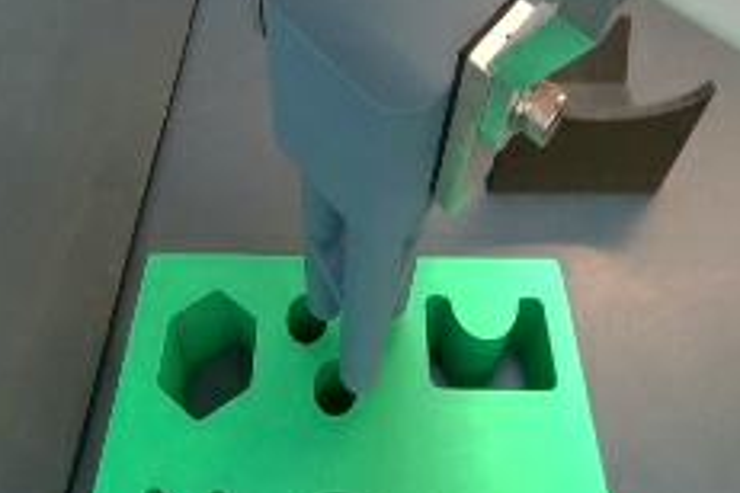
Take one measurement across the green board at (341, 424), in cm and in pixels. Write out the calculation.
Physical size ≈ 23.1 cm
Endpoints: (110, 424), (591, 424)
Size in the image = 591 - 110 = 481 px
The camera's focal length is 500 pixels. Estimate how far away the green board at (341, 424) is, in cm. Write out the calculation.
Depth = focal length * physical size / size in the image = 500 * 23.1 / 481 = 24.0 cm
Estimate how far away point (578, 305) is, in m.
0.318
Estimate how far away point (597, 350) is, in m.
0.303
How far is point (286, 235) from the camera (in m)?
0.352
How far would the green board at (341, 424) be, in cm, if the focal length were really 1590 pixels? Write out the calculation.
Depth = focal length * physical size / size in the image = 1590 * 23.1 / 481 = 76.4 cm
